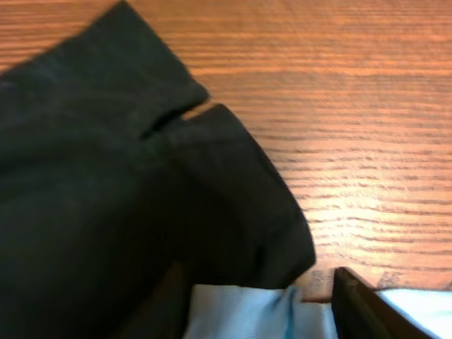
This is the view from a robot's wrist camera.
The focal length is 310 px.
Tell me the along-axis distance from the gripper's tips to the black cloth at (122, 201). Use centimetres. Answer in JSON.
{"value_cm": 3.2}
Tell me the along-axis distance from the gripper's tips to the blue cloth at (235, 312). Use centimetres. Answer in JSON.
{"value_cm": 0.9}
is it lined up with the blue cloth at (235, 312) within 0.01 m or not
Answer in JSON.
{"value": false}
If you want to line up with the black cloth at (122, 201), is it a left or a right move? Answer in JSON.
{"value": "left"}
